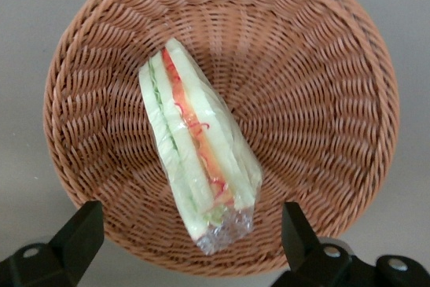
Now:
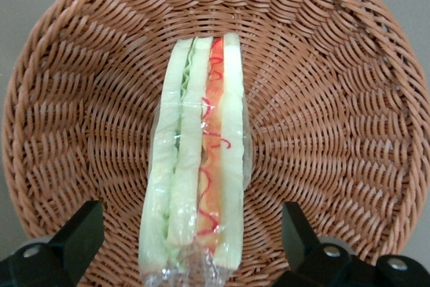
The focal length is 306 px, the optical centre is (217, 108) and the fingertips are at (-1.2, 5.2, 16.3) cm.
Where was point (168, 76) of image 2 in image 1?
[145, 96]
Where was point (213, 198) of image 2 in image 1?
[213, 168]
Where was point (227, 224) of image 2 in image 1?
[229, 179]
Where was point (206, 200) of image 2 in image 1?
[209, 172]
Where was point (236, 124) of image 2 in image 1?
[206, 107]
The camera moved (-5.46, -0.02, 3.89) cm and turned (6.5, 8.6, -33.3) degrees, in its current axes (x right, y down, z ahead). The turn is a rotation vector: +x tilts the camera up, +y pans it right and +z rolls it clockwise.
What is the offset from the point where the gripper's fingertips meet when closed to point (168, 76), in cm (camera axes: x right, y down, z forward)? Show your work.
Match in image 1: (145, 96)
Lens distortion: small
Corrected for the turn = (145, 96) rotated by (-6.5, -8.6, 33.3) degrees = (107, 77)
Parallax in x = 107 − 168 = -61 px
Pixels from centre = 107 − 217 = -110 px
Depth = (focal length × move right − pixels from centre × move ahead) ÷ parallax = (306 × (-5.46) − (-110) × 3.89) ÷ (-61) = (-1670.76 − (-427.9)) ÷ (-61) = -1242.86 ÷ (-61) = 20.4 cm
Right of the camera = (x − centre x) × depth ÷ focal length = (168 − 217) × 20.4 ÷ 306 = -3.3 cm
Down from the camera = (y − centre y) × depth ÷ focal length = (76 − 108) × 20.4 ÷ 306 = -2.1 cm
From the fingertips = (right, down, depth) − fingertips = (-3.3, -2.1, 20.4) − (-1.2, 5.2, 16.3) = (-2.1, -7.3, 4.1) cm
If I closed now, would that point be between the fingertips? no
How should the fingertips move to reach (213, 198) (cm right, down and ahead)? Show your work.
Match in image 1: (213, 168)
Lens distortion: small
Corrected for the turn = (213, 168) rotated by (-6.5, -8.6, 33.3) degrees = (124, 179)
Parallax in x = 124 − 213 = -89 px
Pixels from centre = 124 − 217 = -93 px
Depth = (focal length × move right − pixels from centre × move ahead) ÷ parallax = (306 × (-5.46) − (-93) × 3.89) ÷ (-89) = (-1670.76 − (-361.77)) ÷ (-89) = -1308.99 ÷ (-89) = 14.7 cm
Right of the camera = (x − centre x) × depth ÷ focal length = (213 − 217) × 14.7 ÷ 306 = -0.2 cm
Down from the camera = (y − centre y) × depth ÷ focal length = (198 − 108) × 14.7 ÷ 306 = 4.3 cm
From the fingertips = (right, down, depth) − fingertips = (-0.2, 4.3, 14.7) − (-1.2, 5.2, 16.3) = (1.0, -0.9, -1.6) cm
If I closed now, would that point be between the fingertips? maybe
